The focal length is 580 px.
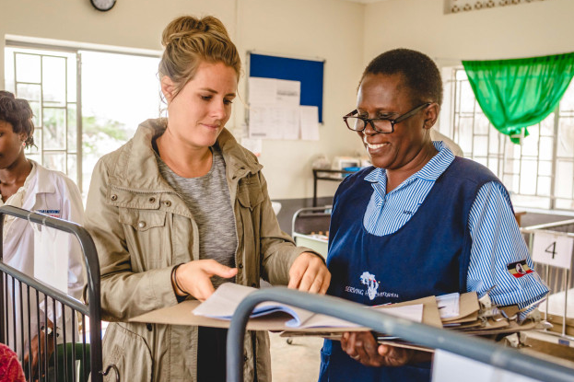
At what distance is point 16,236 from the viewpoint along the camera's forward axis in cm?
199

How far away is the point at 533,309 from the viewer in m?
1.17

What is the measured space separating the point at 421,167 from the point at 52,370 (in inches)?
55.9

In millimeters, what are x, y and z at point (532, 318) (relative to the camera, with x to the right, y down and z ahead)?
(484, 251, 1160)

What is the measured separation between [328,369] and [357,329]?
0.50m

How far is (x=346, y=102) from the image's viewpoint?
6.29 meters

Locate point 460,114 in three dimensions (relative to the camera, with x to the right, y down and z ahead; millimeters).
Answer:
(1722, -761, 5825)

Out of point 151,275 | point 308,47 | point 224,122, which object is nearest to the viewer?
point 151,275

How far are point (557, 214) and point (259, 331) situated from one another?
4.46 metres

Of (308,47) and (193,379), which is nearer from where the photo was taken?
(193,379)

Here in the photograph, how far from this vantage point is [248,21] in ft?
17.7

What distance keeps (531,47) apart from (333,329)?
16.1ft

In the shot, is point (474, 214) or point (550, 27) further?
point (550, 27)

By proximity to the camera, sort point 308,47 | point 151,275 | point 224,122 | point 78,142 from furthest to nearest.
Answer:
point 308,47 > point 78,142 > point 224,122 > point 151,275

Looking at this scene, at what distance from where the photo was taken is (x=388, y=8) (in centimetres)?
614

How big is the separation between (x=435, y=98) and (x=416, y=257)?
0.38 meters

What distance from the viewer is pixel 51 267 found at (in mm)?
1348

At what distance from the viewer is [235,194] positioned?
1368 millimetres

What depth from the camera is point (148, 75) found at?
541 cm

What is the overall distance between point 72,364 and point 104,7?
3696 mm

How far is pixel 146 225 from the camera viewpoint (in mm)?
1260

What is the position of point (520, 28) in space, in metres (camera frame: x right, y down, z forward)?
(2.05, -1.43, 5.16)

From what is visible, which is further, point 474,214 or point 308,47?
point 308,47
